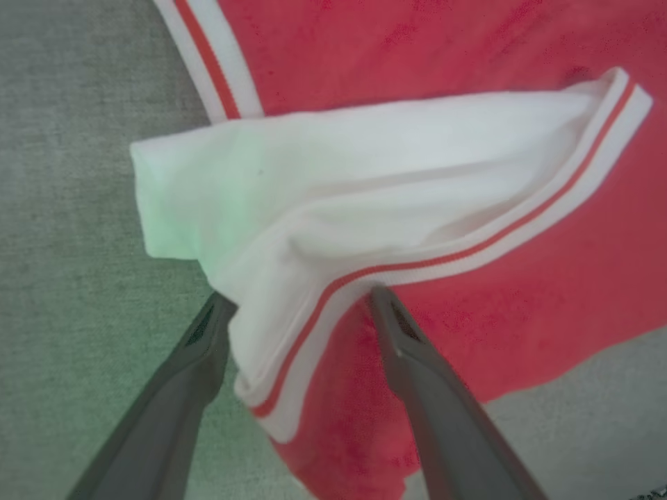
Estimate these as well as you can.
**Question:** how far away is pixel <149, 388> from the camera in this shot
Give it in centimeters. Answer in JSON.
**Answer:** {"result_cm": 6.5}

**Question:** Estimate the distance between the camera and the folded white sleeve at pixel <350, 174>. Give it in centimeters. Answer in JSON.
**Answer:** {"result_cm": 8.9}

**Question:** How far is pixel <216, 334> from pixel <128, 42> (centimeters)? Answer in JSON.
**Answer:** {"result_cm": 8.1}

